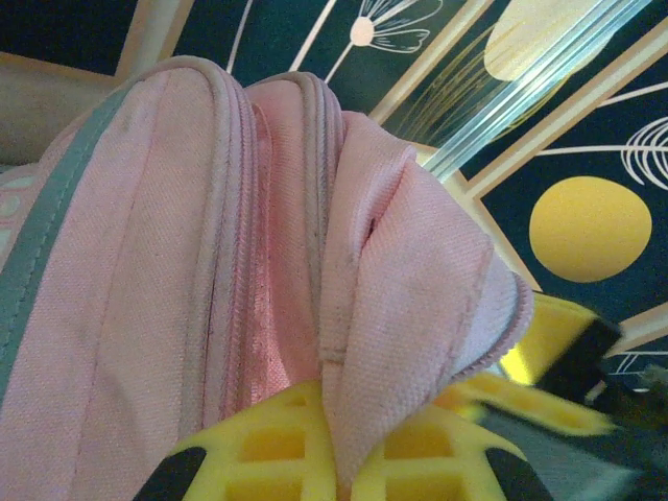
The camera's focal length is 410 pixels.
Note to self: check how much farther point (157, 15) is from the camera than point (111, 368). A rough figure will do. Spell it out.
Ten inches
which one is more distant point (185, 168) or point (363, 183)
Point (185, 168)
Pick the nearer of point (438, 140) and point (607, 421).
Point (607, 421)
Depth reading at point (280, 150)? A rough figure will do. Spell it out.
Four inches
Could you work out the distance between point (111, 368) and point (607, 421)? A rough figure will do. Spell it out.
Five inches
